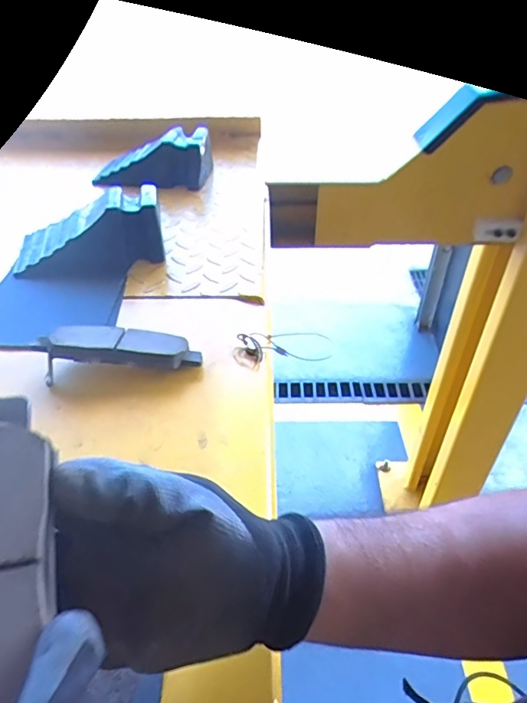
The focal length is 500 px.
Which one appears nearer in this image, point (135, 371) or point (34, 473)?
point (34, 473)

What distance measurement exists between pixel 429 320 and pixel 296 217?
1.46 metres

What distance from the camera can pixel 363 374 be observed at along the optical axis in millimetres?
2177

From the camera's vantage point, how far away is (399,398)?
1998mm

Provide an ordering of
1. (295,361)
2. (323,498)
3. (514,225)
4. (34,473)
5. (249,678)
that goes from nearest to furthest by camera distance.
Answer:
(34,473) → (249,678) → (514,225) → (323,498) → (295,361)

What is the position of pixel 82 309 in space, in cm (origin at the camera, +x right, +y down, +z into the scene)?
(-19.1, -4.4, 53.2)

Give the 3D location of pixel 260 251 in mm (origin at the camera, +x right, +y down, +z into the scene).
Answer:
(-4, -122, 617)

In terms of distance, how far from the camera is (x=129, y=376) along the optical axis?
1.414ft

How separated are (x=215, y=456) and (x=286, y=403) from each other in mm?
1625

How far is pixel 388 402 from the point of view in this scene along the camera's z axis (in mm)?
1986

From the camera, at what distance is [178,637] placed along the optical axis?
236 mm

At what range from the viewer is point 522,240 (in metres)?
0.98

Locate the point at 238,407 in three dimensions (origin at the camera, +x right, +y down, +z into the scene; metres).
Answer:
(-0.021, 0.047, 0.422)

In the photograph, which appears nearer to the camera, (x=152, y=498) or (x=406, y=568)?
(x=152, y=498)

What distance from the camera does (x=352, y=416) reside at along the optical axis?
6.678 ft

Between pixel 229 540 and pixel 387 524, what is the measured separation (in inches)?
4.40

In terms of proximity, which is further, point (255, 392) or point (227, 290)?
point (227, 290)

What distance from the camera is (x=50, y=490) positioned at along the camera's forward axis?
0.688ft

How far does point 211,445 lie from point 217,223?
1.253 feet

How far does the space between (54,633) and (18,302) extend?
1.458 ft

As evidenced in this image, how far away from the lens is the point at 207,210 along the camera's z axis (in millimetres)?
731

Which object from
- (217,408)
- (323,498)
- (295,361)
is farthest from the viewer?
(295,361)

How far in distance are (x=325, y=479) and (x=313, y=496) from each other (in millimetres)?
95
